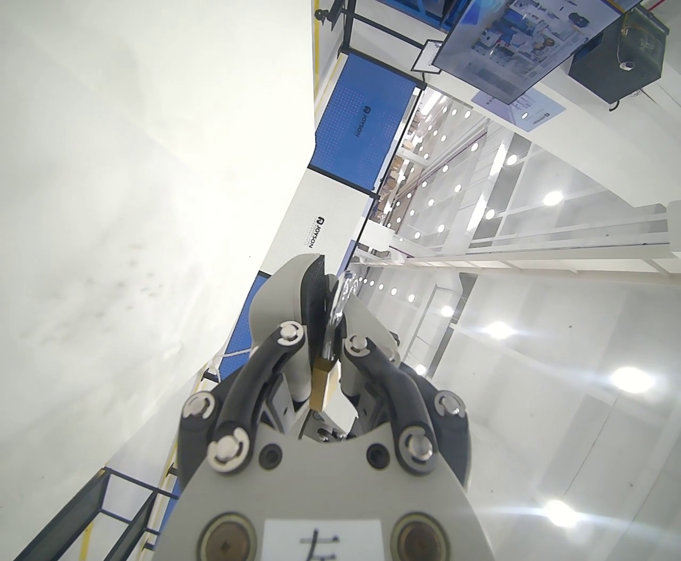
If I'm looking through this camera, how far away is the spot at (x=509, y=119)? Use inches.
114.0 inches

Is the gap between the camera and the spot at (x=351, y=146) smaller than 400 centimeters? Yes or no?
yes

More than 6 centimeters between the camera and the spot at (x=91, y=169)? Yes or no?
yes

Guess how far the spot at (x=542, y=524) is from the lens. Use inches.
137.4 inches

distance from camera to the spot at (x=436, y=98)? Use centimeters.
373.1 centimeters

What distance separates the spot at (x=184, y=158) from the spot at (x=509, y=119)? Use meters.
3.963 meters

